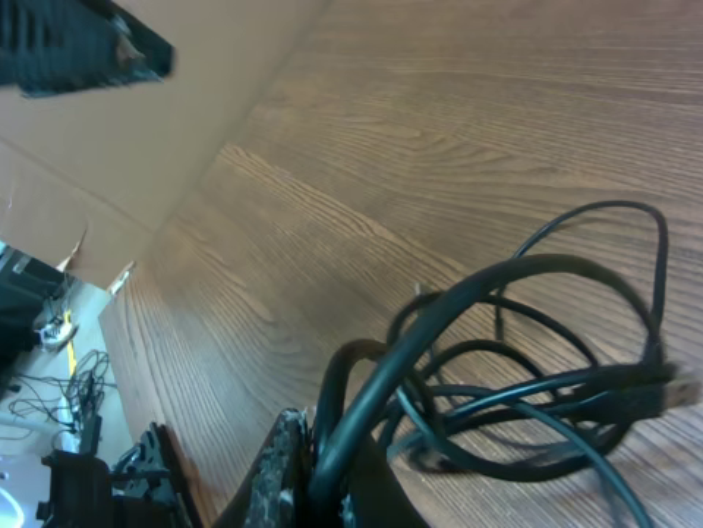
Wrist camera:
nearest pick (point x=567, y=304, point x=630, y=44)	Point x=567, y=304
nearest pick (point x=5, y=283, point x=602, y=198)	Point x=602, y=198
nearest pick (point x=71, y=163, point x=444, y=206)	Point x=444, y=206
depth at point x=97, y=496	396 mm
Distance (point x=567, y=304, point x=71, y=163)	804 mm
